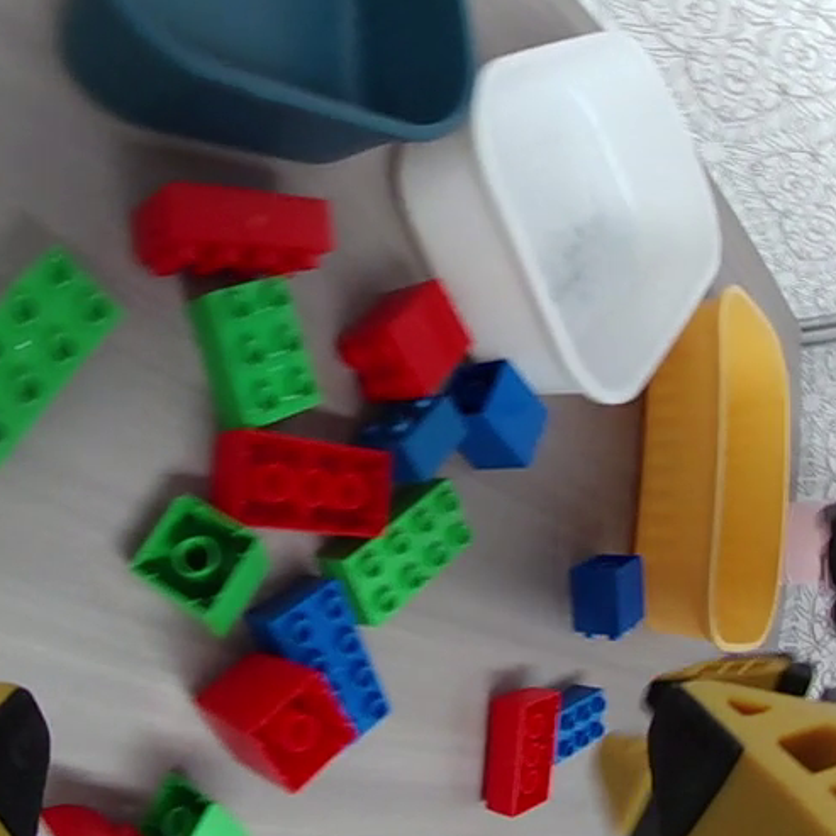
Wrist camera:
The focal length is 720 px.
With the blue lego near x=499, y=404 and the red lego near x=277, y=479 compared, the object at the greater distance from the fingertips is the blue lego.
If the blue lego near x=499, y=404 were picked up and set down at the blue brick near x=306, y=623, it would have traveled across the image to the left.
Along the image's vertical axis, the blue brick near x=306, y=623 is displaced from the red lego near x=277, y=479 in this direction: down.
